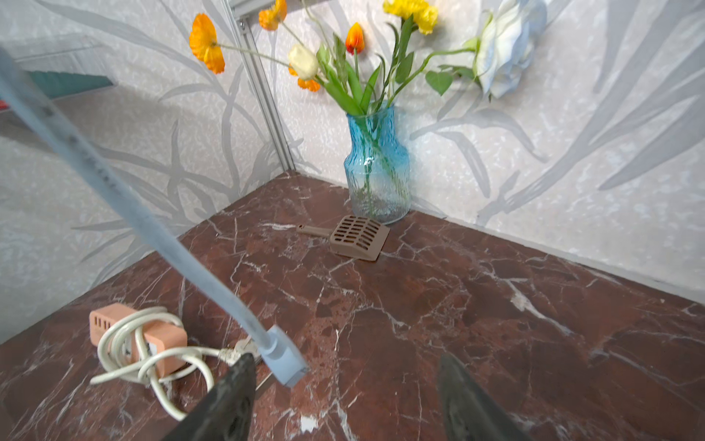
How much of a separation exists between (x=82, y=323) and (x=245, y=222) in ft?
1.101

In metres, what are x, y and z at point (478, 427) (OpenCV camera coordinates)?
(0.035, 0.050, 0.065)

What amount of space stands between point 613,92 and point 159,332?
61.0 cm

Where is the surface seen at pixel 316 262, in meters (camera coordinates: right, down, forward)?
(-0.051, 0.069, 0.452)

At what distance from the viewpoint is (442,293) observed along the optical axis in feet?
1.161

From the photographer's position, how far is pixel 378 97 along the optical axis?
0.454m

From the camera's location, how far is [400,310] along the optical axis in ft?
1.141

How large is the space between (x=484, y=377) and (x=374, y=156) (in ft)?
1.087

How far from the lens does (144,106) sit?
1.793 ft

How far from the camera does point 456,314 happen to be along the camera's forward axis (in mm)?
327

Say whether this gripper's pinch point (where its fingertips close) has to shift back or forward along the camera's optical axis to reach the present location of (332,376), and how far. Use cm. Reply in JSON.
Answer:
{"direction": "forward", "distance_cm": 20.6}

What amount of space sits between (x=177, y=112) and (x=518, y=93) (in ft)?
2.254

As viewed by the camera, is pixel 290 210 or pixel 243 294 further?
pixel 290 210

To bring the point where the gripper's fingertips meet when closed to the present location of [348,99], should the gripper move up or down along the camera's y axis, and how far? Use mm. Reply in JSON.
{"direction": "up", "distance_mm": 233}

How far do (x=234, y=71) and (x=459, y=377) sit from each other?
776 millimetres

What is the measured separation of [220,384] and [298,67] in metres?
0.376

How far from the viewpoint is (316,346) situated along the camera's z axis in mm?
334

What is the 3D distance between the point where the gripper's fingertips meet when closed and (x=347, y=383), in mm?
234

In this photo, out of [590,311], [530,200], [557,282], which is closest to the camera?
[590,311]

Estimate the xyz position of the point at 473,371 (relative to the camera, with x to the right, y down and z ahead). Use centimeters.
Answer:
(14.3, 15.5, 27.5)

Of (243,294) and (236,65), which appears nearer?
(243,294)

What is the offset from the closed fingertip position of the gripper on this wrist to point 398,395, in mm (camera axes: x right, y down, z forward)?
(59, 127, 177)

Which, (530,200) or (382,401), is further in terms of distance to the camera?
(530,200)

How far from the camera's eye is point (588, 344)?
27.2cm

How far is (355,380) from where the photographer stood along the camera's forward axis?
0.958 ft

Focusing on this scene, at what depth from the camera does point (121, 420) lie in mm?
313

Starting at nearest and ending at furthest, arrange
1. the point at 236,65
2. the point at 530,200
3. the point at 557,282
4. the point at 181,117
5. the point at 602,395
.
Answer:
the point at 602,395 < the point at 557,282 < the point at 530,200 < the point at 181,117 < the point at 236,65
